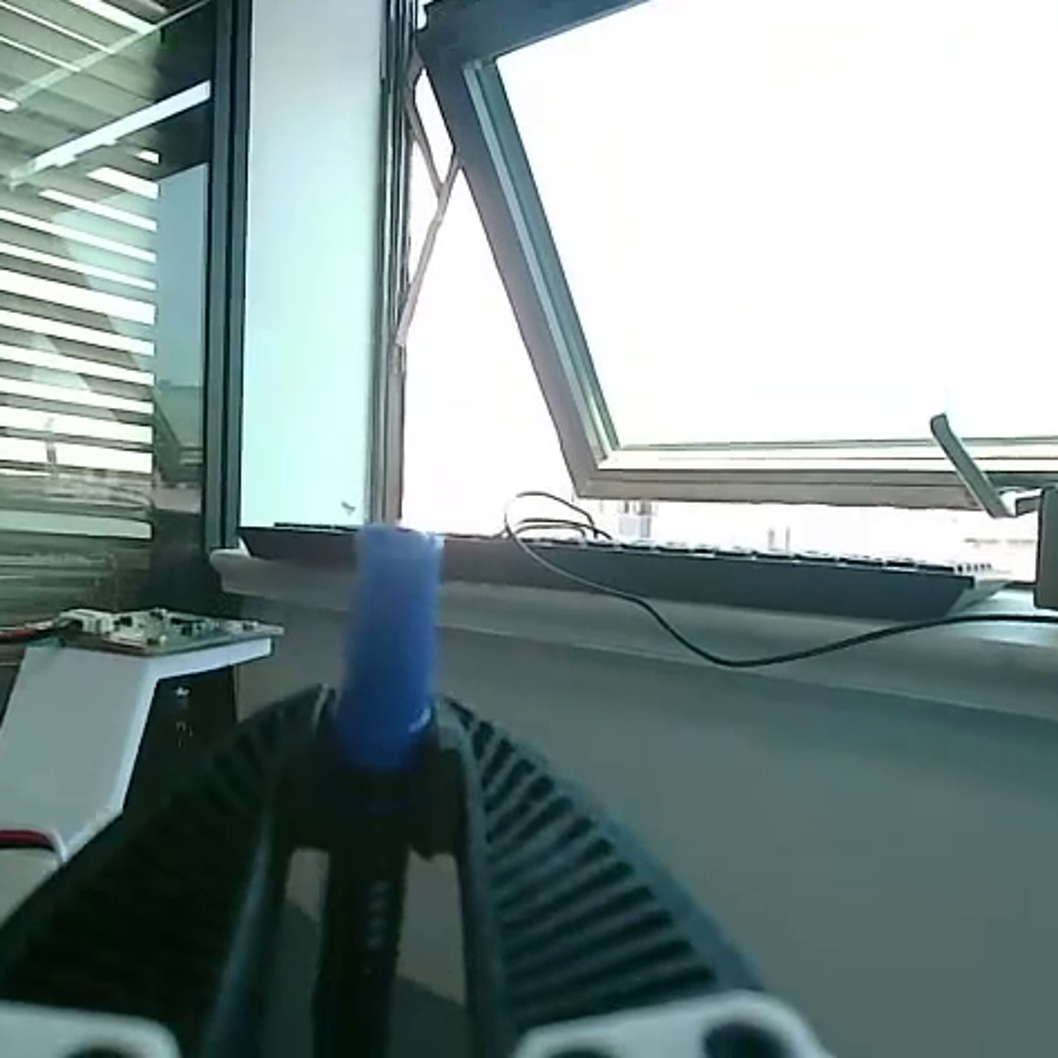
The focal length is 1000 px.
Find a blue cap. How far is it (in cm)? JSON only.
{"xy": [387, 699], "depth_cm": 12.1}
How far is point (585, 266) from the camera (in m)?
0.882
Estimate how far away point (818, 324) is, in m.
0.771
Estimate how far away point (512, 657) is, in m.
0.561
